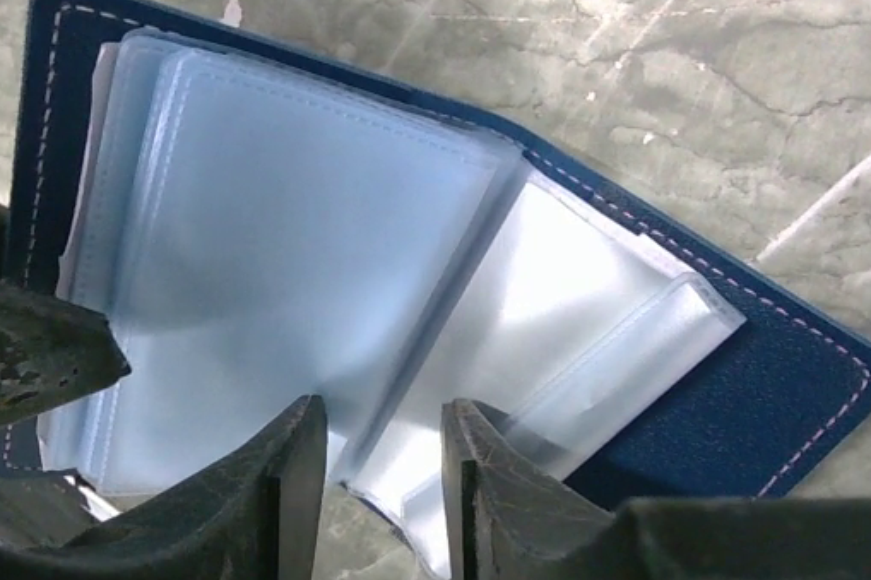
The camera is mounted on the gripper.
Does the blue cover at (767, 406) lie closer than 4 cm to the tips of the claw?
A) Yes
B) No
B) No
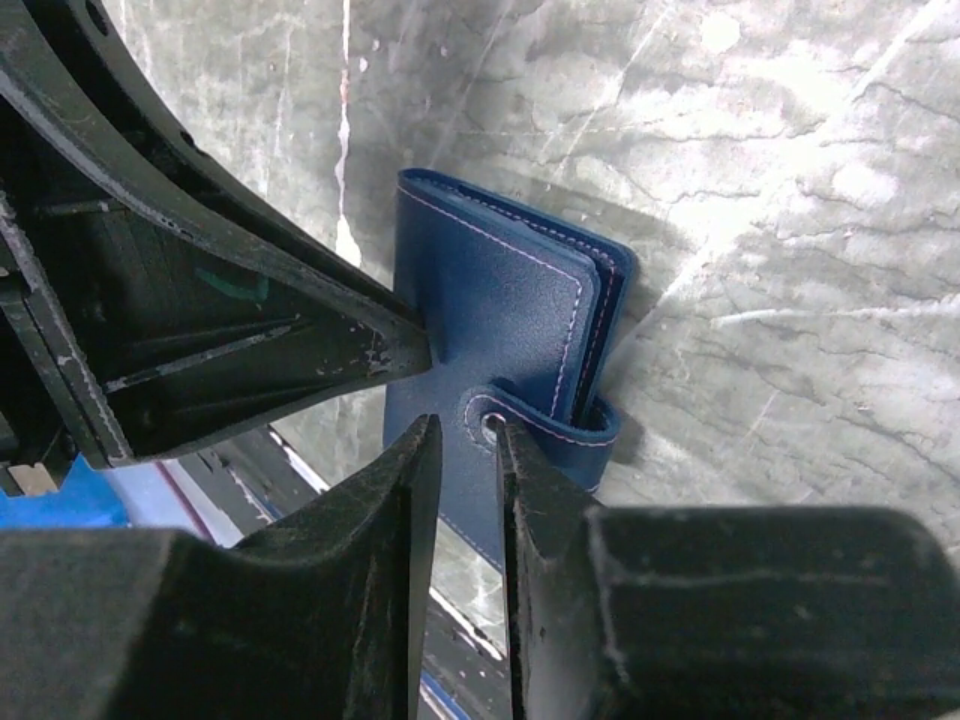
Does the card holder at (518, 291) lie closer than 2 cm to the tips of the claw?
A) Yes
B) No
B) No
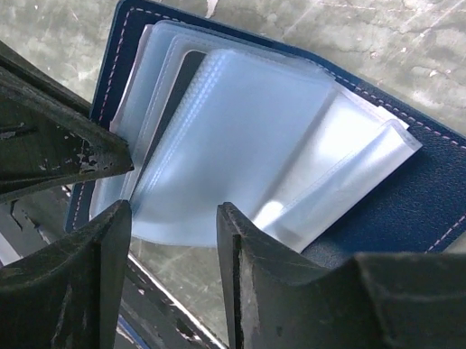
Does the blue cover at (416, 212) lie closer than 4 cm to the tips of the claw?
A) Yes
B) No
B) No
